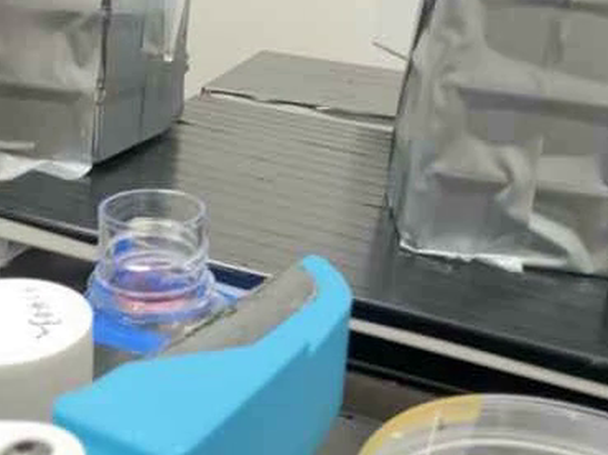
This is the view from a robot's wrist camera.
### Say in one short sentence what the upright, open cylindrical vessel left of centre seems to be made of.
It seems to be made of clear plastic.

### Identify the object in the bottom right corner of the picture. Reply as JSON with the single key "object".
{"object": "clear round dish"}

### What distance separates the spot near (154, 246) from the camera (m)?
0.222 m

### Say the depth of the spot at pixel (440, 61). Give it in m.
0.282 m

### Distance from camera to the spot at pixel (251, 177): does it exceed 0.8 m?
nope

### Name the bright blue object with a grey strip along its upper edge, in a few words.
A gripper finger or jaw

